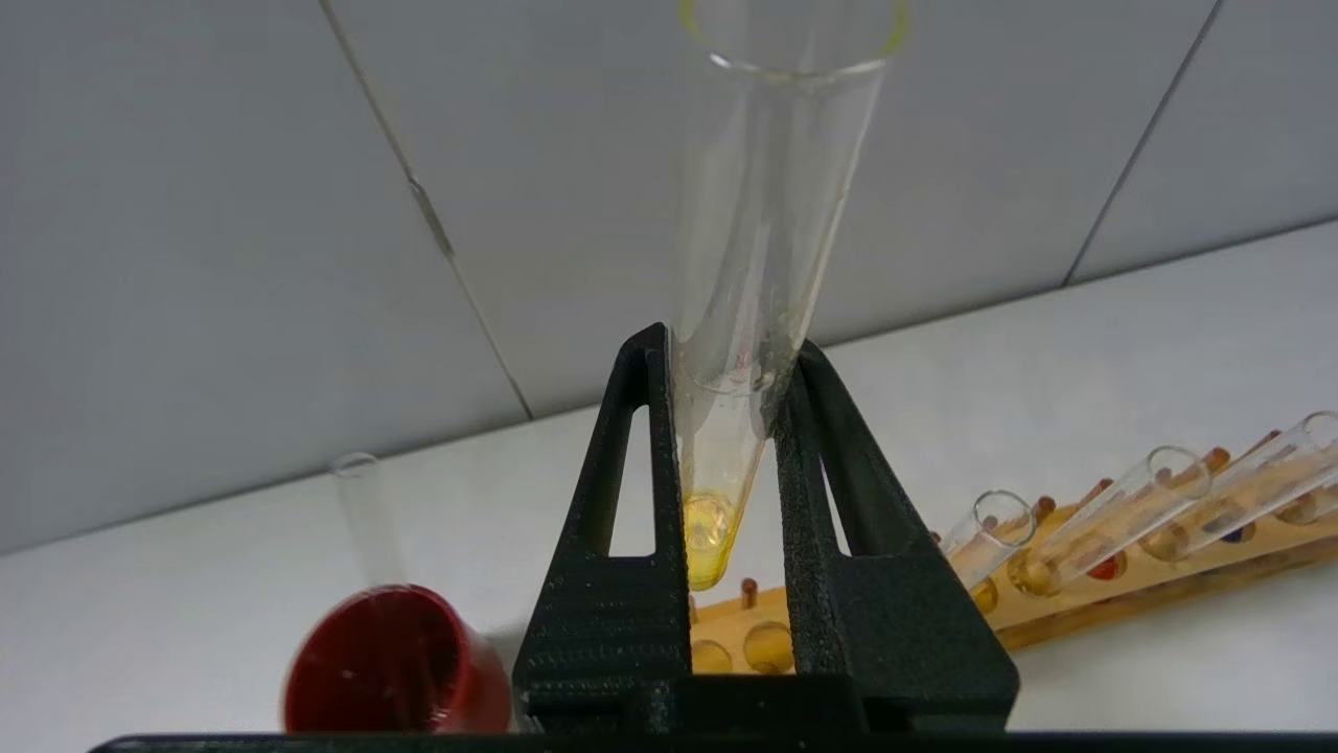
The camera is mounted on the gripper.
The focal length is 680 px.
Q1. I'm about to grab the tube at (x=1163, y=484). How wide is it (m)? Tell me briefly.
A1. Somewhere near 0.025 m.

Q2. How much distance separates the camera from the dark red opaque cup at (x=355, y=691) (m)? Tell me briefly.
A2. 0.331 m.

